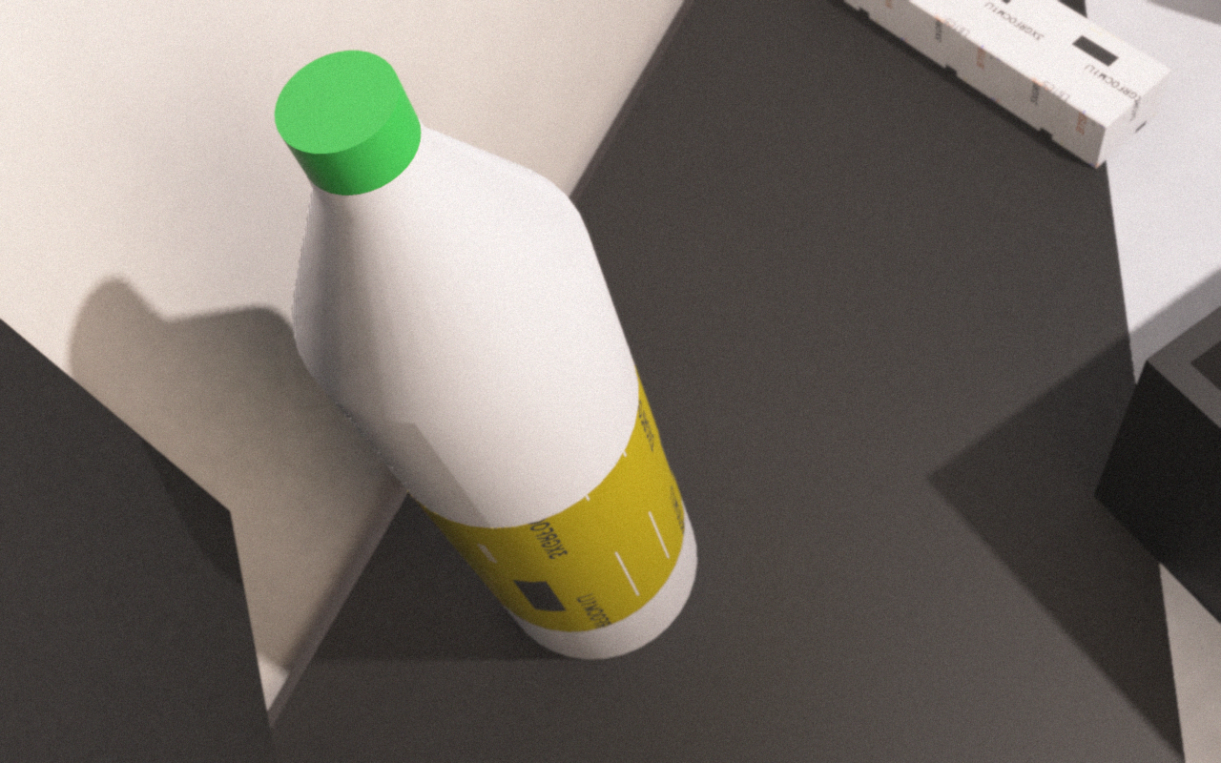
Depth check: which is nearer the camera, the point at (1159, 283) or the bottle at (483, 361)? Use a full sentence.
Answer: In the comparison between the point at (1159, 283) and the bottle at (483, 361), the closer to the camera is the bottle at (483, 361).
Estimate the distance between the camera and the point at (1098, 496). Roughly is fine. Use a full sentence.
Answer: The distance between the lens and the point at (1098, 496) is 53 cm.
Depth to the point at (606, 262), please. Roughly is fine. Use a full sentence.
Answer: Looking through the camera, the point at (606, 262) is about 63 cm away.
